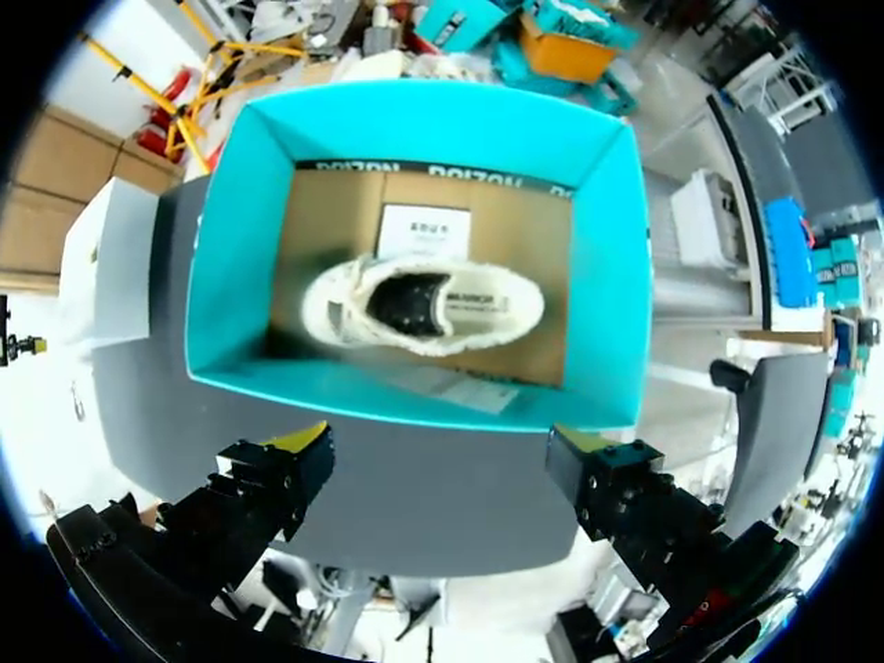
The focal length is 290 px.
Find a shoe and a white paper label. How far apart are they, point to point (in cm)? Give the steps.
Shoe: pixel (434, 307), depth ≈ 25.3 cm
White paper label: pixel (412, 228), depth ≈ 34.0 cm
Offset across the image ≈ 10.6 cm
Depth offset = 34.0 − 25.3 = 8.7 cm
Total distance = √(offset across the image² + depth offset²) = √(10.6² + 8.7²) = 13.7 cm
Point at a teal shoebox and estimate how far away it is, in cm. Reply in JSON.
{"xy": [471, 130], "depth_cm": 25.1}
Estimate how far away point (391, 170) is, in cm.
33.1
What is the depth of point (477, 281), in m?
0.294
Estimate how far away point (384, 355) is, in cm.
34.1
